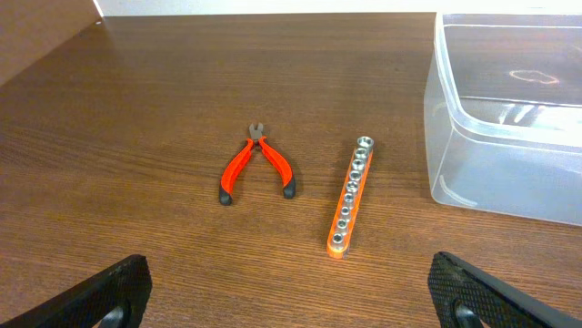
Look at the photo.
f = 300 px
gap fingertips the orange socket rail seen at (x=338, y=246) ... 14 centimetres
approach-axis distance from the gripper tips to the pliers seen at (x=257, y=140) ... 23 centimetres
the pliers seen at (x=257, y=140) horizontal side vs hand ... left
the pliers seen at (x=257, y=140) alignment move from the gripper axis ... left: 4 centimetres, then down: 5 centimetres
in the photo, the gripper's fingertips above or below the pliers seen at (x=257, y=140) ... below
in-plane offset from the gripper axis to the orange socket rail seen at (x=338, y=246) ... right: 4 centimetres, then down: 8 centimetres
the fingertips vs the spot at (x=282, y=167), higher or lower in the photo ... lower
